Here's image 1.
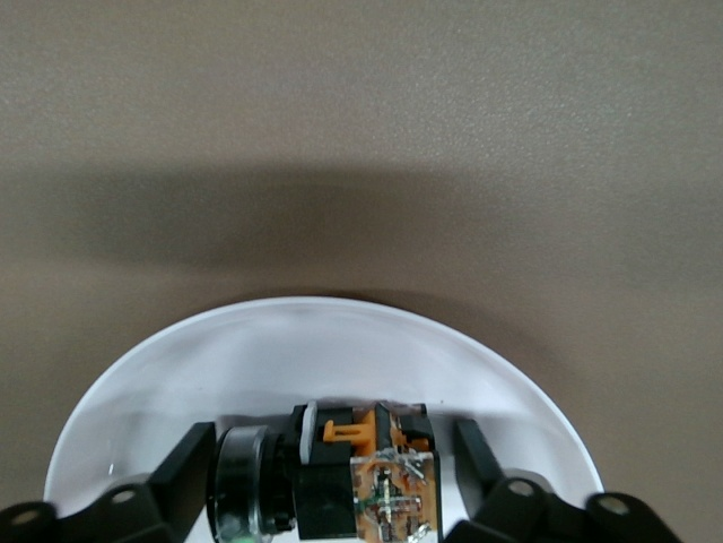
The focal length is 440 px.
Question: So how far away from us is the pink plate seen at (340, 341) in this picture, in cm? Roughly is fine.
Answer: Around 13 cm

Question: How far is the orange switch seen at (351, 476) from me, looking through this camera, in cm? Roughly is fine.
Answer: Around 12 cm

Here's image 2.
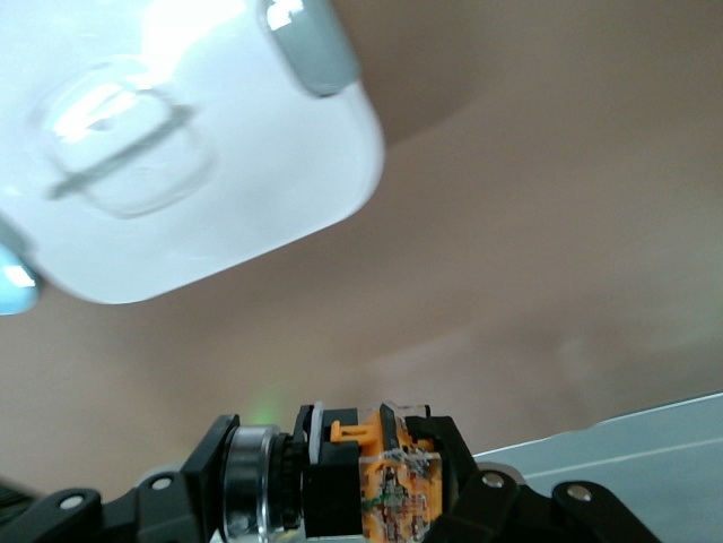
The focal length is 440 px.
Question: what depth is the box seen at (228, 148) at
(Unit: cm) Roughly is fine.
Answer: Around 30 cm

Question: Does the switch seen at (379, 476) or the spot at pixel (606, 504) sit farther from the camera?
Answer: The switch seen at (379, 476)

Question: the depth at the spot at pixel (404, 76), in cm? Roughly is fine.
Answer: Around 41 cm

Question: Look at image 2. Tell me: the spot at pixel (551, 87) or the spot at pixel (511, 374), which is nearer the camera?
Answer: The spot at pixel (551, 87)

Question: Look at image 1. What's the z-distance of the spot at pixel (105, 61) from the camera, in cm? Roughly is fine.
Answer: Around 13 cm

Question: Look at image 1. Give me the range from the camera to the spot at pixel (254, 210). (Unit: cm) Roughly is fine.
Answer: Around 13 cm

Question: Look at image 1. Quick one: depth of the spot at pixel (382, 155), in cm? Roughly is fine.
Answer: Around 13 cm

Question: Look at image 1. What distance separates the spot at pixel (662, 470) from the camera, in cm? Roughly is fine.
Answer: Around 15 cm

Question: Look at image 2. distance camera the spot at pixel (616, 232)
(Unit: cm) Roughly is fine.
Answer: Around 49 cm

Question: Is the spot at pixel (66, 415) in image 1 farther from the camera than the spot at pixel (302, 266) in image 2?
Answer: No

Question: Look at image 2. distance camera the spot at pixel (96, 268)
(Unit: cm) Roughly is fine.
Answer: Around 39 cm

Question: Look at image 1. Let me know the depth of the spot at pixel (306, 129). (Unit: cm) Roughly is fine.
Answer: Around 13 cm

